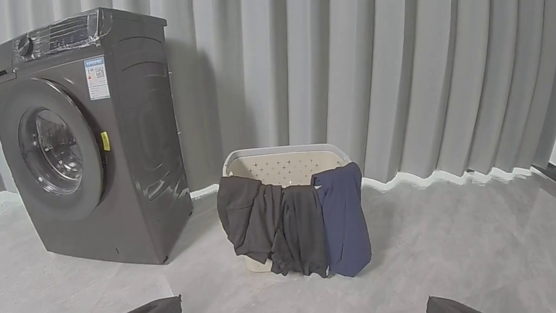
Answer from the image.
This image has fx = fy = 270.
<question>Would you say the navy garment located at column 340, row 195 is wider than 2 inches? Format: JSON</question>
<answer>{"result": true}</answer>
